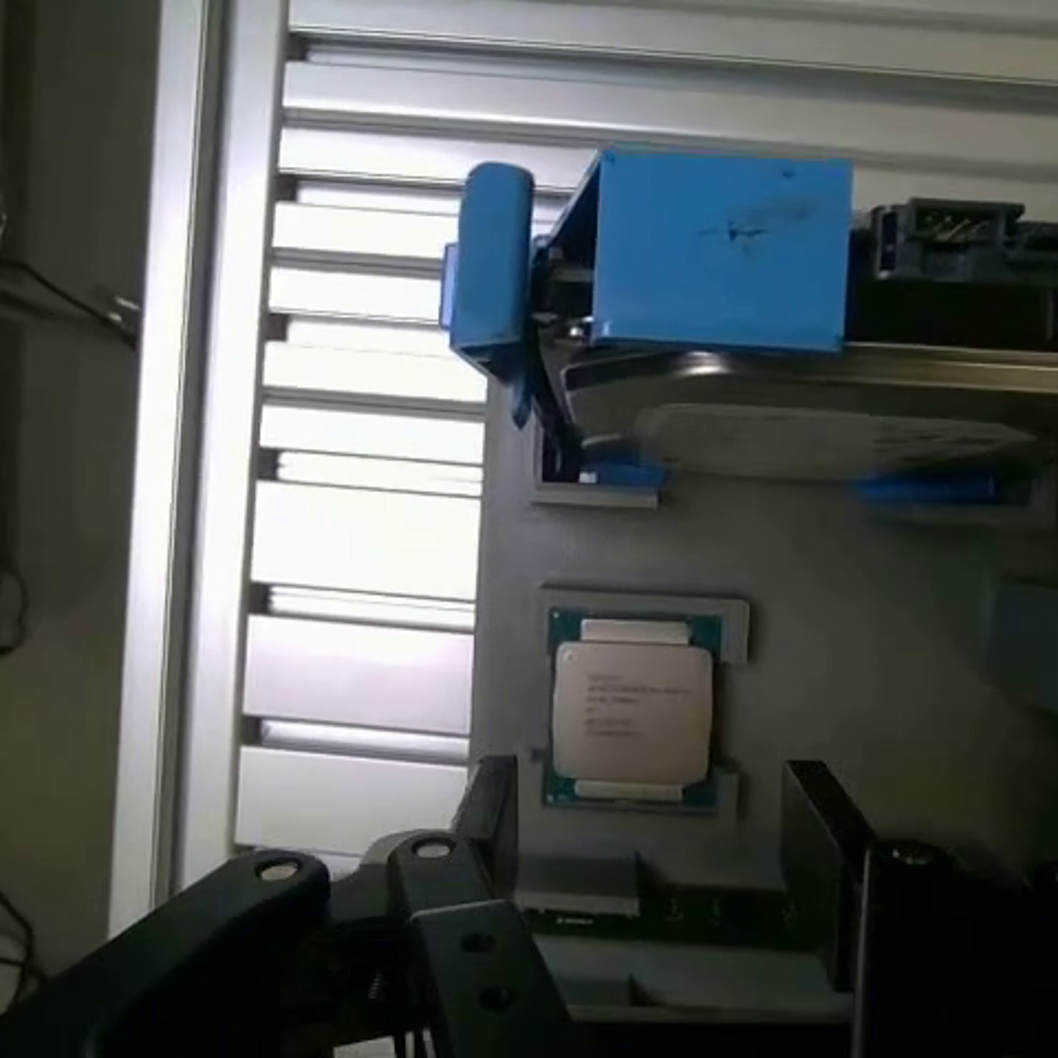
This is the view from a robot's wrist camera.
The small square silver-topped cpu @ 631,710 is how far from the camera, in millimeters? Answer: It's roughly 231 mm from the lens.
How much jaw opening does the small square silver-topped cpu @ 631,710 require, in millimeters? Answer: 42 mm, roughly.
